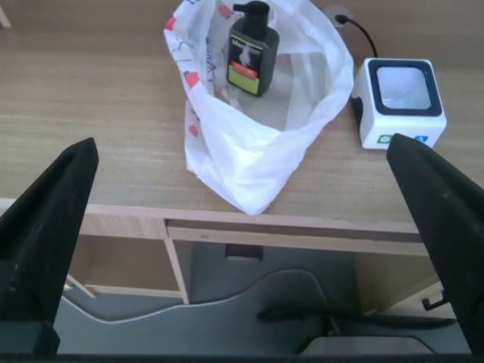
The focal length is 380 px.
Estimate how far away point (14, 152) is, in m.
0.502
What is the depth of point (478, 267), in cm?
8.5
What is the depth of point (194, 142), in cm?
47.2
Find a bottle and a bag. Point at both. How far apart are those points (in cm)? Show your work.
Bottle: pixel (253, 38), depth ≈ 47.7 cm
Bag: pixel (253, 134), depth ≈ 37.4 cm
Difference across the image ≈ 13.2 cm
Depth difference = 47.7 − 37.4 = 10.3 cm
Total distance = √(difference across the image² + depth difference²) = √(13.2² + 10.3²) = 16.7 cm
